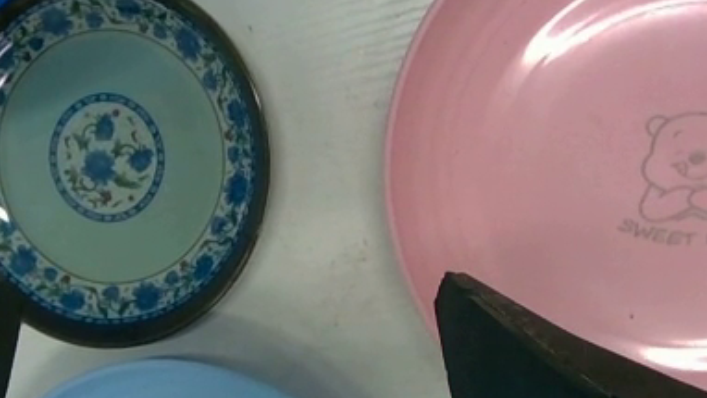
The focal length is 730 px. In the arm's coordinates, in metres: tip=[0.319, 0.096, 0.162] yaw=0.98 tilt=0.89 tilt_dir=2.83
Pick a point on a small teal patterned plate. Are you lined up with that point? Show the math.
Small teal patterned plate: at (106, 137)
Going straight down, the gripper lands at: (354, 239)
Gap right in the picture ≈ -0.102 m
Gap up in the picture ≈ 0.041 m
Picture right, in the arm's axes = (cos(yaw), sin(yaw)) = (cos(0.98), sin(0.98)) = (0.557, 0.830)
Picture up, in the arm's axes = (-sin(yaw), cos(yaw)) = (-0.830, 0.557)
Move = gap right × picture right + gap up × picture up = -0.102 × (0.557, 0.830) + 0.041 × (-0.830, 0.557) = (-0.091, -0.062) m
New position = tip + move = (0.319, 0.096) + (-0.091, -0.062) = (0.228, 0.034) m
Distance to move = √((-0.091)² + (-0.062)²) = 0.110 m
Lined up (within 0.02 m)? 0.110 ≥ 0.02, so no
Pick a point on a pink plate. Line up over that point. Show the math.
Pink plate: at (615, 119)
Going straight down, the gripper lands at: (354, 239)
Gap right in the picture ≈ 0.090 m
Gap up in the picture ≈ 0.042 m
Picture right, in the arm's axes = (cos(yaw), sin(yaw)) = (cos(0.98), sin(0.98)) = (0.557, 0.830)
Picture up, in the arm's axes = (-sin(yaw), cos(yaw)) = (-0.830, 0.557)
Move = gap right × picture right + gap up × picture up = 0.090 × (0.557, 0.830) + 0.042 × (-0.830, 0.557) = (0.015, 0.098) m
New position = tip + move = (0.319, 0.096) + (0.015, 0.098) = (0.334, 0.194) m
Distance to move = √(0.015² + 0.098²) = 0.099 m
Already lined up (within 0.02 m)? 0.099 ≥ 0.02, so no
